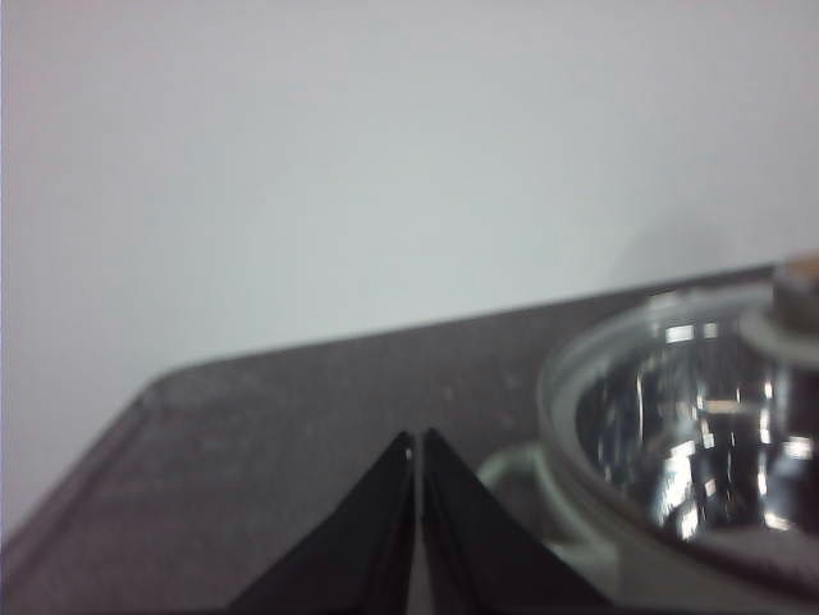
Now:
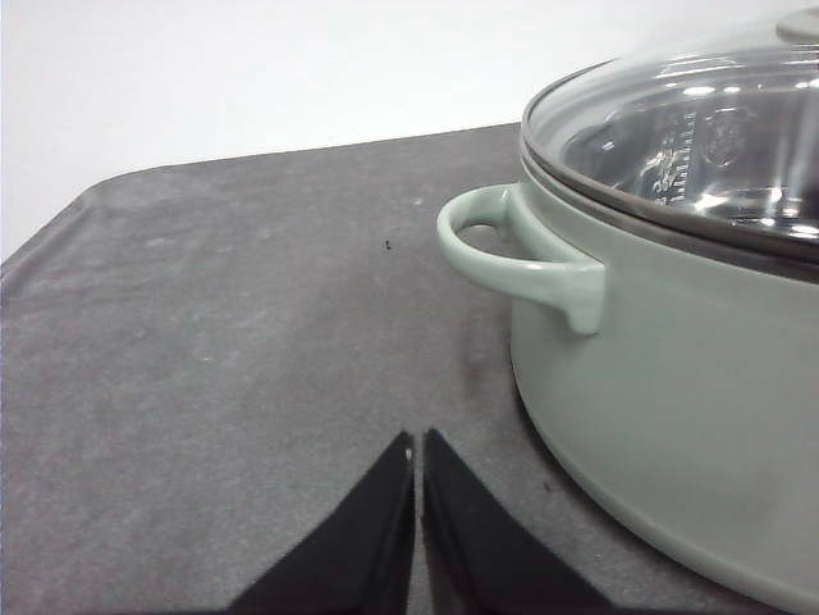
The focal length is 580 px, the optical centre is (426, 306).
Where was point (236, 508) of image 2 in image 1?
out of view
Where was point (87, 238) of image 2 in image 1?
[148, 439]
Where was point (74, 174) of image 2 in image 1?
[136, 369]
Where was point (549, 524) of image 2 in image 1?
out of view
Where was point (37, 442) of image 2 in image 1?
out of view
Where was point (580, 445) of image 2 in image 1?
out of view
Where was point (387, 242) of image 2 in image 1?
hidden
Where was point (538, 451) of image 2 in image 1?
out of view
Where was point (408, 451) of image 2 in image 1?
on the gripper
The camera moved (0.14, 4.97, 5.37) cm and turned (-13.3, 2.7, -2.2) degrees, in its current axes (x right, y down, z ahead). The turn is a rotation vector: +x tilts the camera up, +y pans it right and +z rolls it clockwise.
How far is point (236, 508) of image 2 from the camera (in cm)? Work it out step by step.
Match in image 1: out of view, so can't triangulate
Depth ≈ 27.0 cm
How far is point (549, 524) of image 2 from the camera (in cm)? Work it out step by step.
Match in image 1: out of view, so can't triangulate
Depth ≈ 24.4 cm
